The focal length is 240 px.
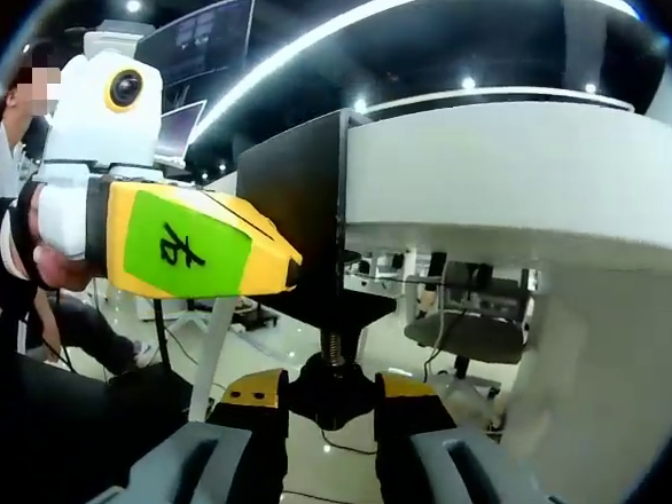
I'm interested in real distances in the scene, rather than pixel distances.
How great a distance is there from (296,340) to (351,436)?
102.3cm

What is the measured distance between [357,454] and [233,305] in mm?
668

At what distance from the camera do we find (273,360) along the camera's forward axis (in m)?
1.33

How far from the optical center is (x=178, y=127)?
1.951 ft

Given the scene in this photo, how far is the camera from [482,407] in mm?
793

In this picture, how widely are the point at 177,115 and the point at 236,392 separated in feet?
3.02

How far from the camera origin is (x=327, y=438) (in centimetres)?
70.8

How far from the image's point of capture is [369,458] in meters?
0.60

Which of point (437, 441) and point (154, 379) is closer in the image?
point (437, 441)

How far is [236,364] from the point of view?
46.63 inches

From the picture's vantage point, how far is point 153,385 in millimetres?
677

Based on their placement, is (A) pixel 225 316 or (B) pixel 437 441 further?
(A) pixel 225 316

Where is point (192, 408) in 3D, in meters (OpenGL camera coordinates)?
(-0.483, -0.524, -0.578)

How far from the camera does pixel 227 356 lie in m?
1.25

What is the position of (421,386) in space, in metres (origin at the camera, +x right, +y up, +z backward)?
(0.034, -0.054, -0.082)

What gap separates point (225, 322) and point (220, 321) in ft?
0.05

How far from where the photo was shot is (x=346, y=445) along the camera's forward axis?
674 mm

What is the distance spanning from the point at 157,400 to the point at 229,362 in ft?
1.97

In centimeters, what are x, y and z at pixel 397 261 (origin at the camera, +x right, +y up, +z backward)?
(63.4, -10.0, -244.9)

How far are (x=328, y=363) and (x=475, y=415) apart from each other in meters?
1.13
